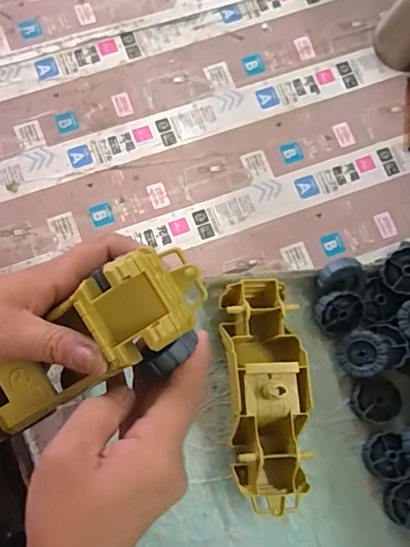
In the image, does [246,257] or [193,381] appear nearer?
[193,381]

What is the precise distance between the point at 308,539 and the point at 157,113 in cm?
39.7

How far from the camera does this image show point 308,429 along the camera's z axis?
0.420 meters

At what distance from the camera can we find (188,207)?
45.9cm

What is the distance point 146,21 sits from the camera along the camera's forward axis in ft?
1.640

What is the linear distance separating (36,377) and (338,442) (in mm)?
271

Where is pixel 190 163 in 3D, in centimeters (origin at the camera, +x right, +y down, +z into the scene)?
(-1.8, -9.8, 47.0)

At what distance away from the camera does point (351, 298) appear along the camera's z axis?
43.8 cm

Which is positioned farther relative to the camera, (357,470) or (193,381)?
(357,470)

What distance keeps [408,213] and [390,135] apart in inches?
3.06

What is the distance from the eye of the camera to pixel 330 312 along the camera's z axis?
43.5 centimetres

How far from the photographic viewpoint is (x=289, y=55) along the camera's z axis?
1.711 feet

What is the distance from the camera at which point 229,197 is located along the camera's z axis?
470 millimetres

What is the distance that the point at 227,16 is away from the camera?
521 millimetres

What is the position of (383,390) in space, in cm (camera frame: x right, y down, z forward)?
(14.4, 10.2, 43.2)

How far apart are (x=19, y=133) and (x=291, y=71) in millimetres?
269

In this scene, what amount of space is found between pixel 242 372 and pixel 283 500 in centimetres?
10.1

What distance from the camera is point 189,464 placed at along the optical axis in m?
0.388

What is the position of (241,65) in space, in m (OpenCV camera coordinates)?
(0.029, -0.195, 0.510)

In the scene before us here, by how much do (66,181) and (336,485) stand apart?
0.353 meters
